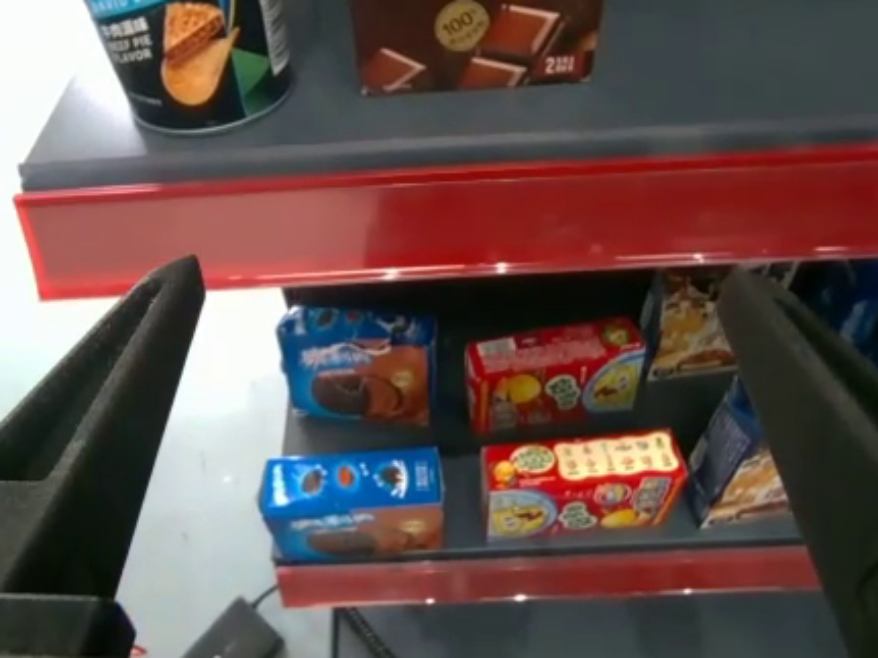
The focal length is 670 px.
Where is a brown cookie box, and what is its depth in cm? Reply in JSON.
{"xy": [522, 39], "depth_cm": 24.3}
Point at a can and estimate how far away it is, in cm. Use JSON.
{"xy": [184, 3], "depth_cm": 22.3}
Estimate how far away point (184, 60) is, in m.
0.236
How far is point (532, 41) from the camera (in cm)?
24.4
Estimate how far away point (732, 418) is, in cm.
48.5
